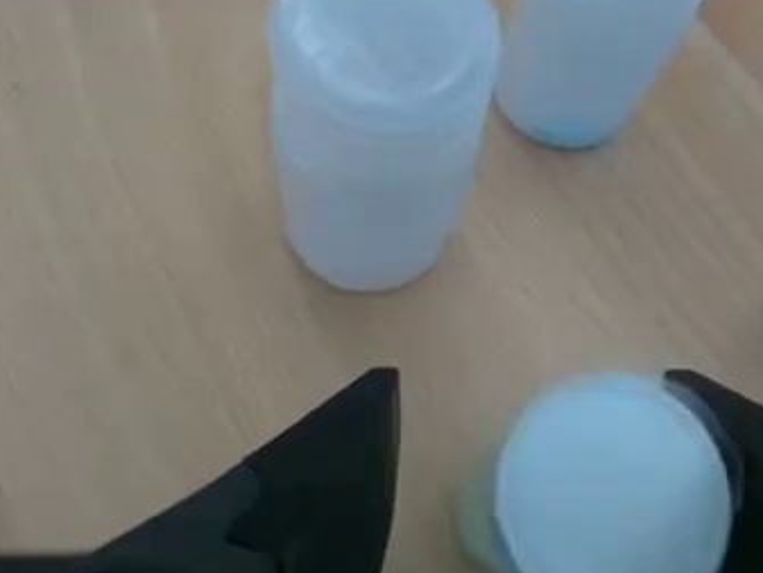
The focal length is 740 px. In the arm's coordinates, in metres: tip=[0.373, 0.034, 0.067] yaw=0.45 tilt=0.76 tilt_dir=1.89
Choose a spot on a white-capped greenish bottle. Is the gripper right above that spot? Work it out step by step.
White-capped greenish bottle: pixel (598, 499)
Going straight down, the gripper lands at: (501, 438)
Offset right in the image ≈ -0.001 m
Offset up in the image ≈ -0.017 m
Image right, in the arm's axes = (cos(yaw), sin(yaw)) = (cos(0.45), sin(0.45)) = (0.900, 0.435)
Image up, in the arm's axes = (-sin(yaw), cos(yaw)) = (-0.435, 0.900)
Move = offset right × image right + offset up × image up = -0.001 × (0.900, 0.435) + (-0.017) × (-0.435, 0.900) = (0.006, -0.016) m
Goal = tip + move = (0.373, 0.034) + (0.006, -0.016) = (0.379, 0.018) m
Distance to move = √(0.006² + (-0.016)²) = 0.017 m
Lined up (within 0.02 m)? 0.017 < 0.02, so yes
